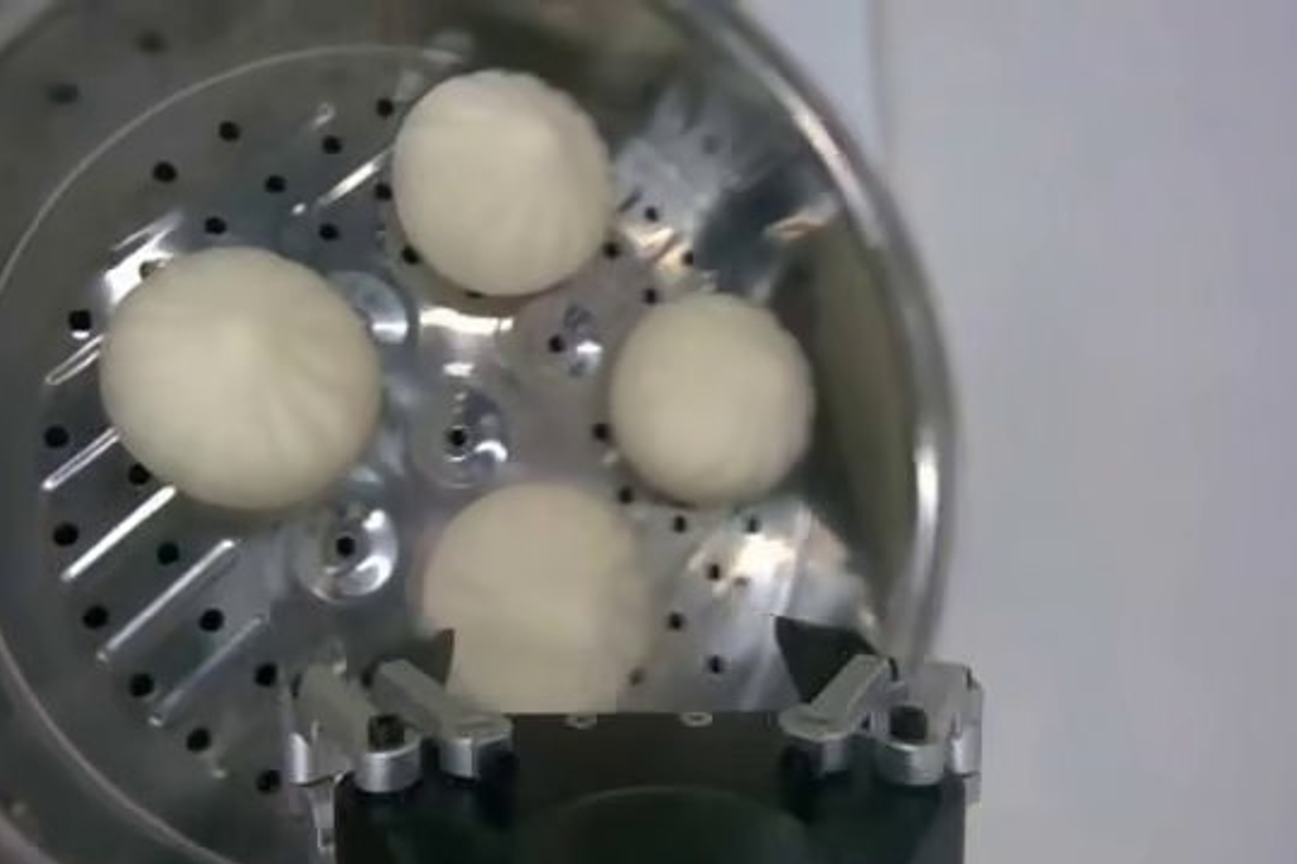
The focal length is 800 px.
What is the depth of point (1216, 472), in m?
0.373
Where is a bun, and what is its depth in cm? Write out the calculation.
Pixel: (506, 181)
Opposite edges: (480, 70), (524, 292)
Size in pixels = √((524 − 480)² + (292 − 70)²) = 226 px
Actual size ≈ 7.2 cm
Distance from the camera = focal length × actual size / size in pixels = 800 × 7.2 / 226 = 25.5 cm
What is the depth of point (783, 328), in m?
0.297
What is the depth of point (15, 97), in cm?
20.0
